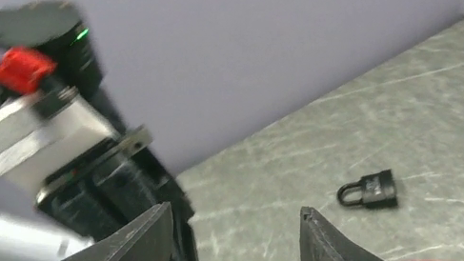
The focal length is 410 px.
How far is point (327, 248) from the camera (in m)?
0.099
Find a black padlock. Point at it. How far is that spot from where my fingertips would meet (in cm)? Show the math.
Where the fingertips would meet: at (233, 214), depth ≈ 14.9 cm
Black padlock: at (374, 187), depth ≈ 61.6 cm
Ahead = object depth - fingertip depth = 61.6 - 14.9 = 46.7 cm
Right of the fingertips ≈ 19.3 cm
Down from the fingertips ≈ 1.9 cm
Distance = √(ahead² + right² + down²) = √(46.7² + 19.3² + 1.9²) = 50.6 cm
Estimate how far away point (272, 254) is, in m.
0.633
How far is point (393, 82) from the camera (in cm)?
78.1
